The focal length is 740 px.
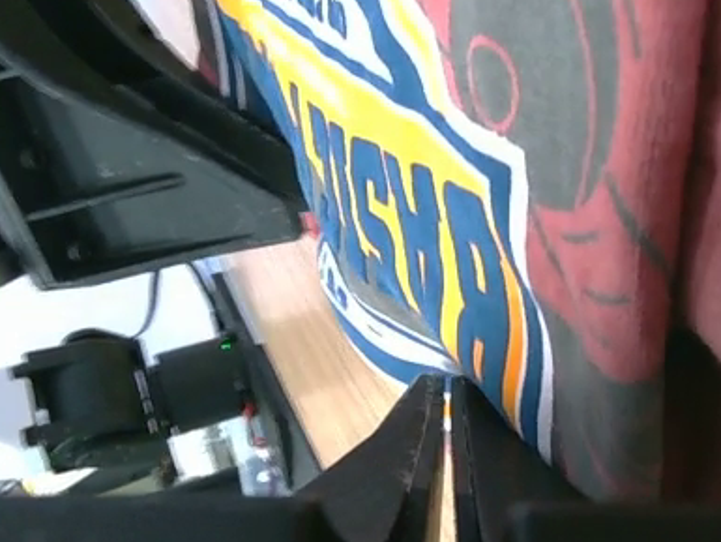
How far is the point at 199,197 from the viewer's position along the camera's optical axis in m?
0.219

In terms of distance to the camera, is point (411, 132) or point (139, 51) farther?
point (139, 51)

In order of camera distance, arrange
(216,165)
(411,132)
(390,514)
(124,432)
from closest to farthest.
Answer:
(390,514)
(411,132)
(216,165)
(124,432)

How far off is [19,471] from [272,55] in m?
0.417

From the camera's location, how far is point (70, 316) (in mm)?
854

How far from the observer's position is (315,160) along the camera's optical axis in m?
0.160

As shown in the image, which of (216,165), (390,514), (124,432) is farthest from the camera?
(124,432)

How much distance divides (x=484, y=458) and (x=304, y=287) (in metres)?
0.247

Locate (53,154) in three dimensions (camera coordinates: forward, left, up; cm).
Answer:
(23.0, 8.9, 3.4)

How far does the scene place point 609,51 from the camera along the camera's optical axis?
0.059 metres

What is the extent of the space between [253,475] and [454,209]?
1.828ft

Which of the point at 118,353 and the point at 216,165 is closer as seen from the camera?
the point at 216,165

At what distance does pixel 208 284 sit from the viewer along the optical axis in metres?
0.666

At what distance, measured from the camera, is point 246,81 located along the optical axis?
222 millimetres

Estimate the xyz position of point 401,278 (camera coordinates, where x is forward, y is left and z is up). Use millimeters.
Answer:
(134, -8, -1)

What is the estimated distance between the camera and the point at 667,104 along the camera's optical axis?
0.188 feet

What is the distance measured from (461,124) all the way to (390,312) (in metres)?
0.068

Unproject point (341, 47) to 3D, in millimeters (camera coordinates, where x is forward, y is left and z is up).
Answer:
(124, 3, 37)

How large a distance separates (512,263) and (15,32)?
0.572 ft

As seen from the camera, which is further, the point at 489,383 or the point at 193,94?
the point at 193,94

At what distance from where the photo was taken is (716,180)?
0.193ft

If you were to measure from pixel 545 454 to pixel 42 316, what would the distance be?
836 millimetres

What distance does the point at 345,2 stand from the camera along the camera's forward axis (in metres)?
0.116
